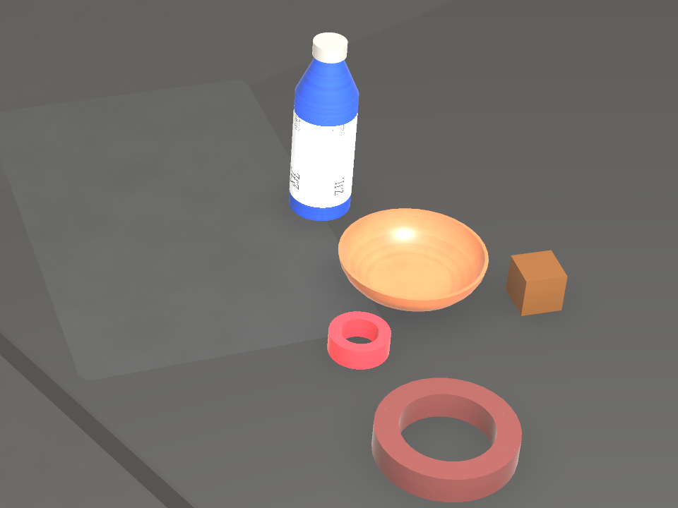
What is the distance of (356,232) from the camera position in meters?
1.563

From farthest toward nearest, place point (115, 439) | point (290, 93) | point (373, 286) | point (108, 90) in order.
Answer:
point (108, 90) > point (290, 93) > point (373, 286) > point (115, 439)

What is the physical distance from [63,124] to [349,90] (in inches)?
12.61

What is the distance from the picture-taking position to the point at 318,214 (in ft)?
5.300

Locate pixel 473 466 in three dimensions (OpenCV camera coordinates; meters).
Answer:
(0.101, 0.160, 1.345)

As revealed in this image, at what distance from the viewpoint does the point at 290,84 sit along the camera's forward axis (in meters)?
1.801

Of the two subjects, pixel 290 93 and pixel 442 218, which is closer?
pixel 442 218

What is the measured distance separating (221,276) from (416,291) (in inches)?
6.66

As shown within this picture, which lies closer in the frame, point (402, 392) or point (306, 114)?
point (402, 392)

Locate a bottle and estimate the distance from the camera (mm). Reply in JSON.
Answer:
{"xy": [324, 133], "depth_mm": 1562}

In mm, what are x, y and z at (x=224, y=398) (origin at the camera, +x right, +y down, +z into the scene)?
(-91, 116, 1423)

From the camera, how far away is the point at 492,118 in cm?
177.4

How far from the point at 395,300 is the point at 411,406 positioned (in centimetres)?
11.8

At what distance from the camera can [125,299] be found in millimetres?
1514

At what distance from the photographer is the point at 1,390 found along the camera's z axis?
2469 mm

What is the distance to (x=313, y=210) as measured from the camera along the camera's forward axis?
161.3cm

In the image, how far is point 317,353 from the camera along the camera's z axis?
147.4 centimetres

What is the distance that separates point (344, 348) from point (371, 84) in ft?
1.436
